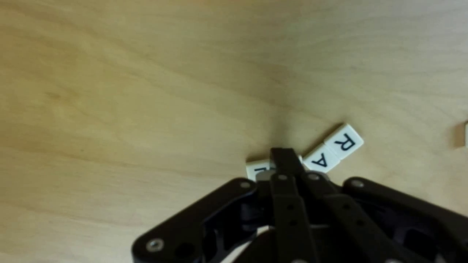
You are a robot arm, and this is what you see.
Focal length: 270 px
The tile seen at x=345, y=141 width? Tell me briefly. Something like 19 millimetres.
